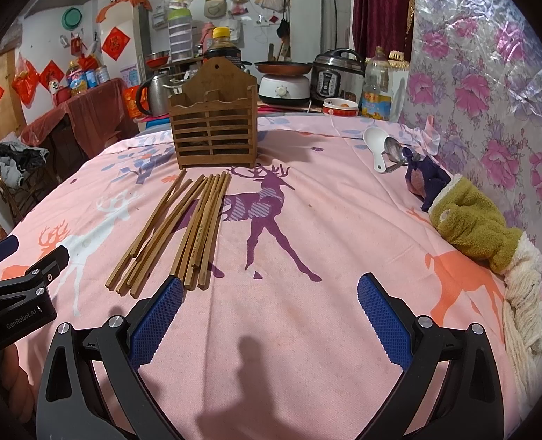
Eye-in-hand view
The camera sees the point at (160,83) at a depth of 0.790 m.
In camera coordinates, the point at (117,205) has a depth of 0.270 m.
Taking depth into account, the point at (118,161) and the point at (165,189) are 0.272 m apart.
